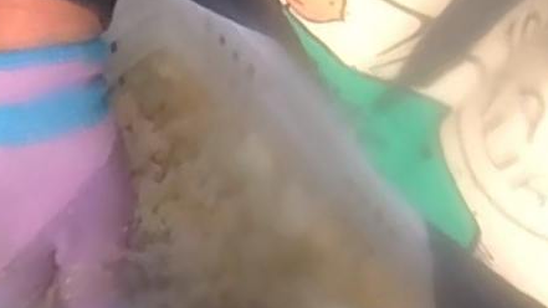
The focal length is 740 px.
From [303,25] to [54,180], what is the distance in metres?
0.11

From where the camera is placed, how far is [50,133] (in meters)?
0.26

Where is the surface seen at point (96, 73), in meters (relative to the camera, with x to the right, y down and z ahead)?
(-0.065, -0.029, 0.268)

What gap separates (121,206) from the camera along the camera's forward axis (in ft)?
0.92

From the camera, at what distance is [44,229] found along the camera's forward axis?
0.27 meters

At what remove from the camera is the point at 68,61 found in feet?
0.85

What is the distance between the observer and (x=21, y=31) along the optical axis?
0.26 metres

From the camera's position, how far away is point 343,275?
602 mm

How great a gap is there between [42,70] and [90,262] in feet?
0.25

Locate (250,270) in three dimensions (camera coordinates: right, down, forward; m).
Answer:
(-0.020, 0.095, 0.601)

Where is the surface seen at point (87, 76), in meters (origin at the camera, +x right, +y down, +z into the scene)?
(-0.068, -0.028, 0.266)

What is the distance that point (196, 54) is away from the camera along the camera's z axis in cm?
60.3

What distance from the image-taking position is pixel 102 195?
0.28 meters

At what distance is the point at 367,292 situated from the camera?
59.9cm
